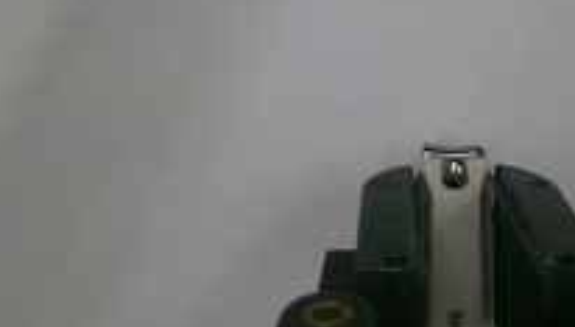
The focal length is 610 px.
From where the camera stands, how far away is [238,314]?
0.11 m

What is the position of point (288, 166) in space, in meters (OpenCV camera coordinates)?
(0.001, 0.001, 0.118)

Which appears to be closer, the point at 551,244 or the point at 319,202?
the point at 551,244

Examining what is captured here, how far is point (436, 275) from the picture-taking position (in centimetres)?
8.6

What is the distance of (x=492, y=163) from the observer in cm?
10.7

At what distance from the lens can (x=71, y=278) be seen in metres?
0.12

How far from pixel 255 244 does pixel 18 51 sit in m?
0.06

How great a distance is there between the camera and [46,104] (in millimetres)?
130

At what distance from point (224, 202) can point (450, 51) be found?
0.05 metres

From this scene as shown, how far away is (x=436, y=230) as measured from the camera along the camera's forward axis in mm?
88

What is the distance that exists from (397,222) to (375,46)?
0.164 feet

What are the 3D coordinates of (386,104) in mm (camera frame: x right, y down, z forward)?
(20, -11, 117)

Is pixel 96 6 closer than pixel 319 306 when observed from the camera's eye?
No

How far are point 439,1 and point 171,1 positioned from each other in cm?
5.5

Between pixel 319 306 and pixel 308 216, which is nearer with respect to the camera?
pixel 319 306

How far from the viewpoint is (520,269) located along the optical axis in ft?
0.24

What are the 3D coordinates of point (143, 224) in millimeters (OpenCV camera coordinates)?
(-26, 12, 120)

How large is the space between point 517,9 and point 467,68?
0.02 metres

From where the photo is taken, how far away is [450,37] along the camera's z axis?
118 mm

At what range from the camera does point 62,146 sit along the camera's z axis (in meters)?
0.13

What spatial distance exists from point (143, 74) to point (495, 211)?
0.08m
